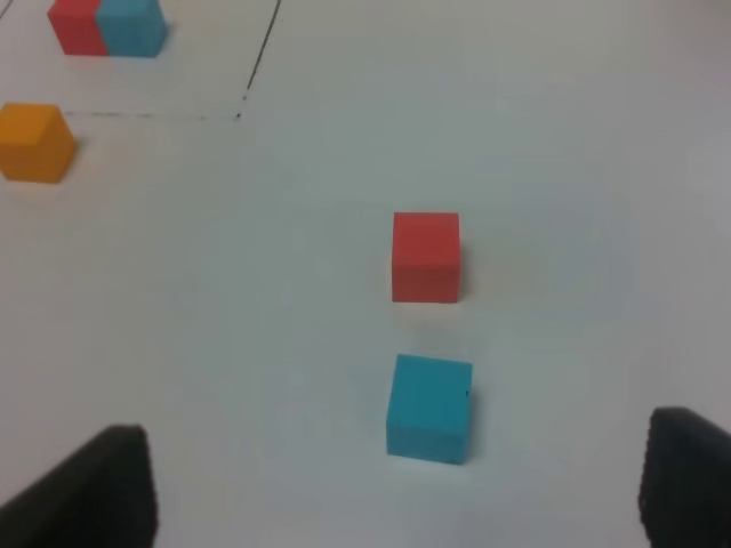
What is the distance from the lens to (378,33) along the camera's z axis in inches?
23.45

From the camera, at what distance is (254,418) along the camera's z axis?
375 mm

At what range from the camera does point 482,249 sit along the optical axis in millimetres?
443

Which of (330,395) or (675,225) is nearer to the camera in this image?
(330,395)

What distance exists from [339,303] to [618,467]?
17.8 cm

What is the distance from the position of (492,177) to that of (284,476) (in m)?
0.252

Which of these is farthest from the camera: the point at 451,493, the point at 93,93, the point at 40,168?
the point at 93,93

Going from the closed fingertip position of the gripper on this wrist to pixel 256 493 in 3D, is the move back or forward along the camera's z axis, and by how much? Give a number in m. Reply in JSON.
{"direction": "forward", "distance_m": 0.230}

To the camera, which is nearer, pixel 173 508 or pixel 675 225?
pixel 173 508

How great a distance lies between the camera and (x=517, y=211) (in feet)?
1.516

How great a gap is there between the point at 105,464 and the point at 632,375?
0.339m

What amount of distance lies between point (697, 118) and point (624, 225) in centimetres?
12.9

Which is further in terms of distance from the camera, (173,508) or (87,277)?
(87,277)

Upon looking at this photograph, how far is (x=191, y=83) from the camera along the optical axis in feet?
1.840

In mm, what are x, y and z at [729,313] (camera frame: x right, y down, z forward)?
(214, 20, 406)

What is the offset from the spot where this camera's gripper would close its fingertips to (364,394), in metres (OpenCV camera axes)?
(-0.004, 0.034, 0.262)

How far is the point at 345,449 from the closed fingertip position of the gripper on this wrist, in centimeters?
25.0

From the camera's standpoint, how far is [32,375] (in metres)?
0.397

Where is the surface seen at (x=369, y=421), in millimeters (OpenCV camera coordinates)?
(3, 77, 371)

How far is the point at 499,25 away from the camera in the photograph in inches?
23.47

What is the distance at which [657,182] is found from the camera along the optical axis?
47.4cm

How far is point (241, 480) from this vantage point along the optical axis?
35.4cm

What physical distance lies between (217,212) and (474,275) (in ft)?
0.589

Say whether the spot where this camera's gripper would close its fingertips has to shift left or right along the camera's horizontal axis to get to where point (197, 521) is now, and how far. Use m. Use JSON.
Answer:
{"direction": "left", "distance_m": 0.086}

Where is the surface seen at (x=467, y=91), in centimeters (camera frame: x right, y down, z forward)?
(8.2, -14.7, 54.3)

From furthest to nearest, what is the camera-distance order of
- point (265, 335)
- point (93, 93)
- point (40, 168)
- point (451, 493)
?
point (93, 93) → point (40, 168) → point (265, 335) → point (451, 493)

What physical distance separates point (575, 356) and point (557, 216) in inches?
4.28
